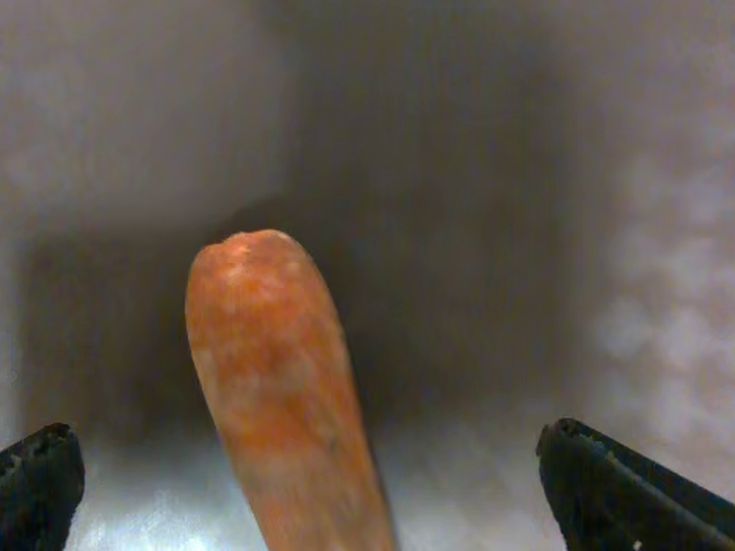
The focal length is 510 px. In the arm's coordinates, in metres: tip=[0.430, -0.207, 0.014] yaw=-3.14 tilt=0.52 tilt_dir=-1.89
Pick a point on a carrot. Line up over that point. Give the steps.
Carrot: at (271, 378)
Where the gripper would land: (303, 449)
Offset right in the picture ~ -0.006 m
Offset up in the picture ~ 0.014 m
Picture right, in the arm's axes = (cos(yaw), sin(yaw)) = (cos(-3.14), sin(-3.14)) = (-1.000, -0.002)
Picture up, in the arm's axes = (-sin(yaw), cos(yaw)) = (0.002, -1.000)
Move = offset right * picture right + offset up * picture up = -0.006 * (-1.000, -0.002) + 0.014 * (0.002, -1.000) = (0.006, -0.014) m
Goal = tip + move = (0.430, -0.207) + (0.006, -0.014) = (0.436, -0.221) m
Distance to move = sqrt(0.006**2 + (-0.014)**2) = 0.015 m
Lined up already (within 0.02 m)? 0.015 < 0.02, so yes
